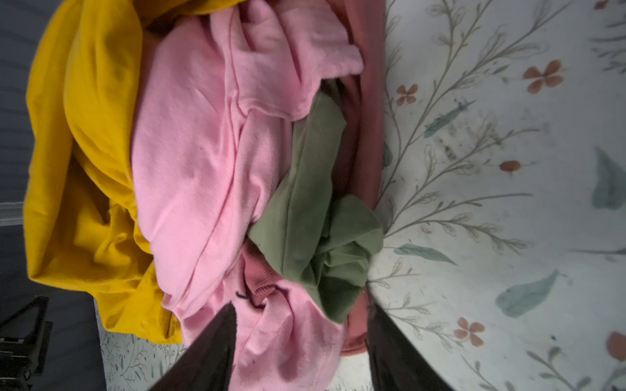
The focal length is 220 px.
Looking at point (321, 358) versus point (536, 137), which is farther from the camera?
point (321, 358)

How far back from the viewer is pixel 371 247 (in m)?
0.14

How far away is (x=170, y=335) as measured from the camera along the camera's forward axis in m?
0.21

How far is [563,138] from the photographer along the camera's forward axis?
105 mm

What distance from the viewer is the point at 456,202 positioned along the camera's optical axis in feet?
0.43

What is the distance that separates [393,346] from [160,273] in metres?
0.17

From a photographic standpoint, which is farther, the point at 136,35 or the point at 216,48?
the point at 216,48

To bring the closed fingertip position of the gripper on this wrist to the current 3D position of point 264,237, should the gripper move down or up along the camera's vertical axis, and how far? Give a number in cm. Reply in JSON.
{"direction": "up", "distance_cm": 2.3}

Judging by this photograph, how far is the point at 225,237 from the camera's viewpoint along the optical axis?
0.14 m

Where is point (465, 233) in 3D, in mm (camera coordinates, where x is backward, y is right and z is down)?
(-128, 95, 23)

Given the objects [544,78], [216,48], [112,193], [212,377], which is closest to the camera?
[212,377]

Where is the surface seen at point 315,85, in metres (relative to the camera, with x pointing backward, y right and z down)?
(-0.132, 0.008, -0.059)

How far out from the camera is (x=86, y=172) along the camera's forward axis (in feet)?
0.62

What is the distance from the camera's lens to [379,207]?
157 millimetres

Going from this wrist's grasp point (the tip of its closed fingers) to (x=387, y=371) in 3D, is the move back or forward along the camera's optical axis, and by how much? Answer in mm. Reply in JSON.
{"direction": "back", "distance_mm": 34}

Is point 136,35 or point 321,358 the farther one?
point 321,358

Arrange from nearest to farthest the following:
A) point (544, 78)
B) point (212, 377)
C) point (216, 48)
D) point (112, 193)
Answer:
point (212, 377), point (544, 78), point (216, 48), point (112, 193)

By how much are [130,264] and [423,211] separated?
258 millimetres

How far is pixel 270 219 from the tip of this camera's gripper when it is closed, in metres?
0.05

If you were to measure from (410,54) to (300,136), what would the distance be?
9.0 cm

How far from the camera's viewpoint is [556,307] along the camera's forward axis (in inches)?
4.23

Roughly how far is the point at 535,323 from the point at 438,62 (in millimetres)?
143

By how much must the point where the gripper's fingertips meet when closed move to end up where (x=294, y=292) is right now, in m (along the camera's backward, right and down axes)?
(-0.065, -0.004, 0.019)

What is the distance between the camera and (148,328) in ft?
0.71

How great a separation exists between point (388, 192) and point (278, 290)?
103 millimetres

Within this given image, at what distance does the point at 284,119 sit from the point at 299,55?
0.04 metres

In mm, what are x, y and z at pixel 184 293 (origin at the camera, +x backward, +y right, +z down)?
(-167, -89, 73)
